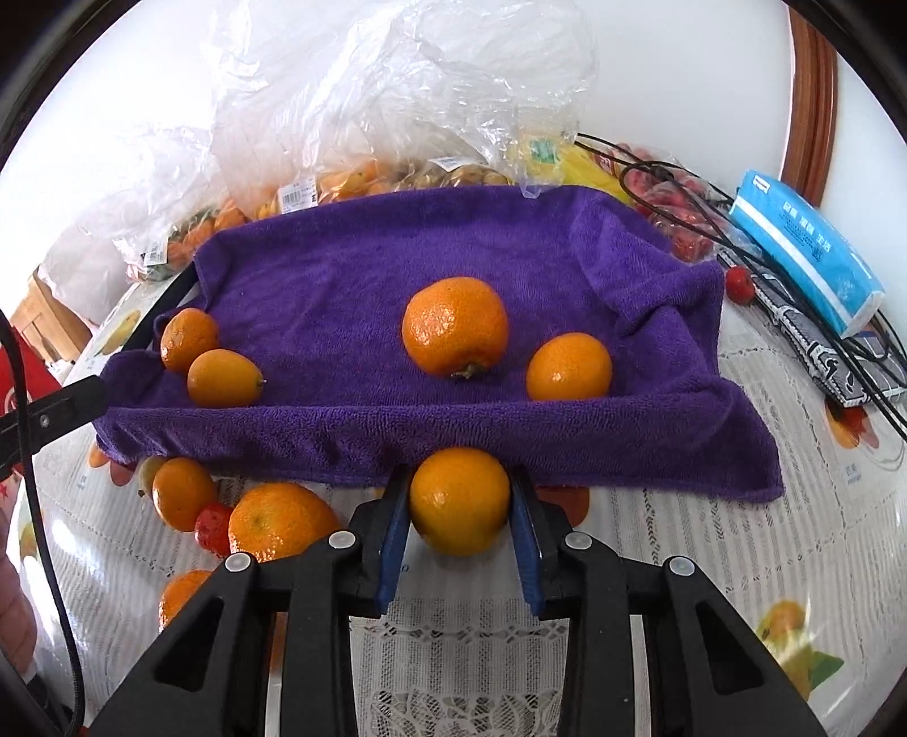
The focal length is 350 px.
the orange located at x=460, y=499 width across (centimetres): 3.0
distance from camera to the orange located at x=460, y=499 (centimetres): 9.5
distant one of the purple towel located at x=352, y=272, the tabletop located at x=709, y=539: purple towel
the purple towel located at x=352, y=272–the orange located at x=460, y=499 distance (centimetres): 18.1
